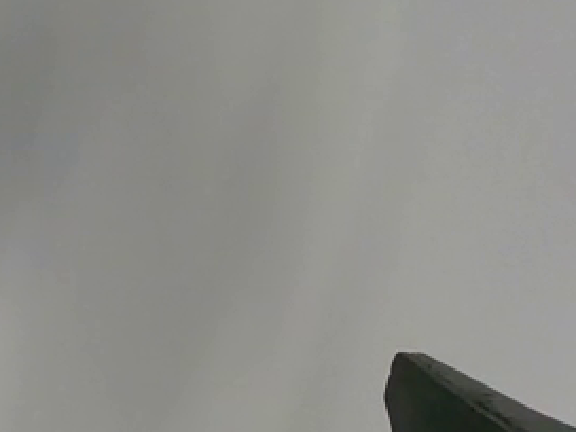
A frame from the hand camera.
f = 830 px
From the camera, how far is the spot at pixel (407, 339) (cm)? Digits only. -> 38.9
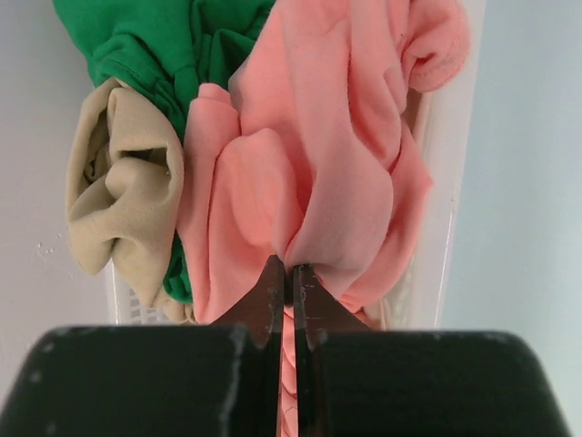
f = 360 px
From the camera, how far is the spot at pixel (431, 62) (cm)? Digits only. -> 12.5
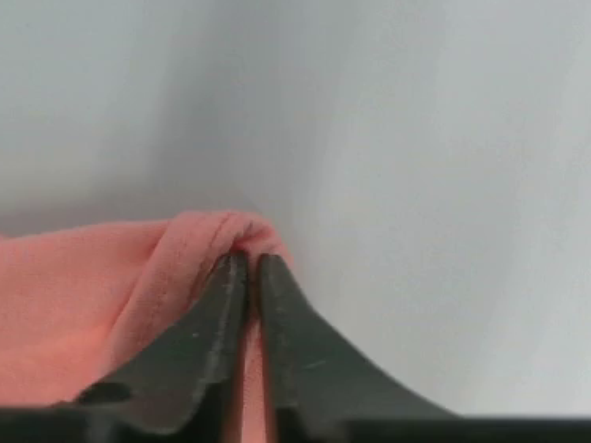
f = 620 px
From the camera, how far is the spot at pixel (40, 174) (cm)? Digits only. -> 14.9
